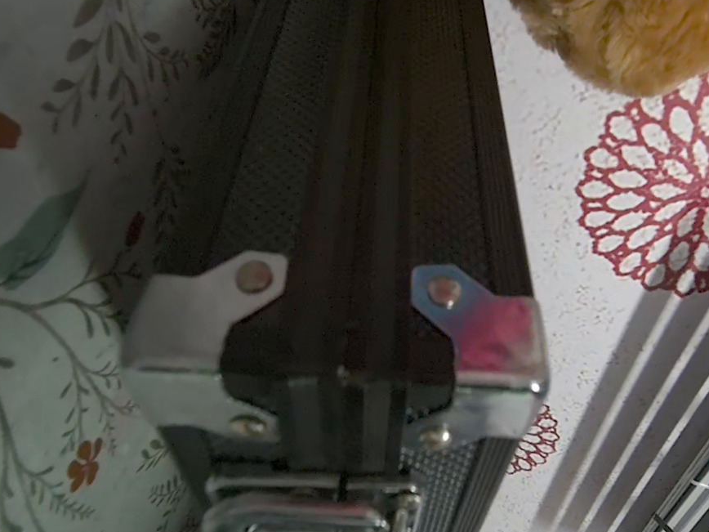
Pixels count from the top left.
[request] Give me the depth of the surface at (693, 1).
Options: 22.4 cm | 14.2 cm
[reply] 14.2 cm
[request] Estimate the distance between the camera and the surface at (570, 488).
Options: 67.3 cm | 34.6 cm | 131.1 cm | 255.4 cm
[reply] 67.3 cm
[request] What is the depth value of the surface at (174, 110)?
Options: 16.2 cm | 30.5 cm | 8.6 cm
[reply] 16.2 cm
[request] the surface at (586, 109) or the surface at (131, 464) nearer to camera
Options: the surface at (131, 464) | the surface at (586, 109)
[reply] the surface at (131, 464)
